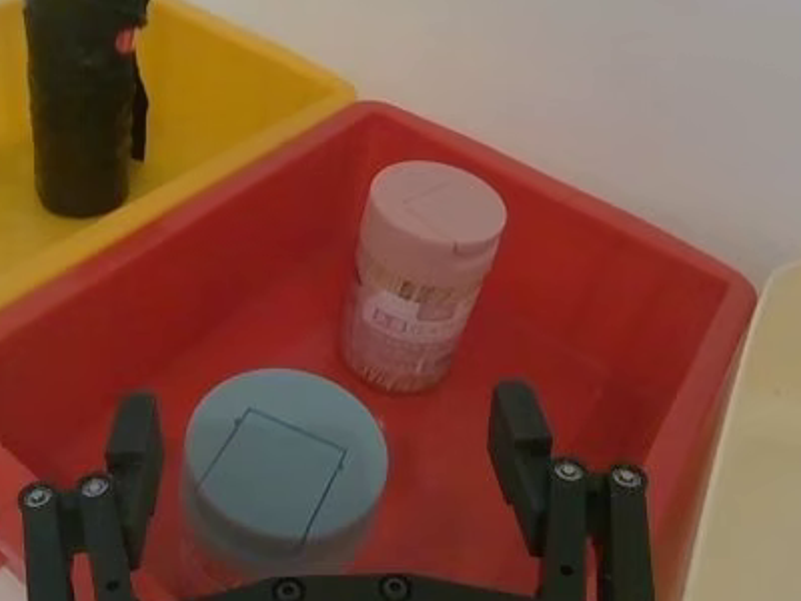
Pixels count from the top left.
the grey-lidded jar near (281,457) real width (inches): 1.9
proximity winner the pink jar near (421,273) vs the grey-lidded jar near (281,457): grey-lidded jar
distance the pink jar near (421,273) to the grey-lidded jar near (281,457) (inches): 4.2
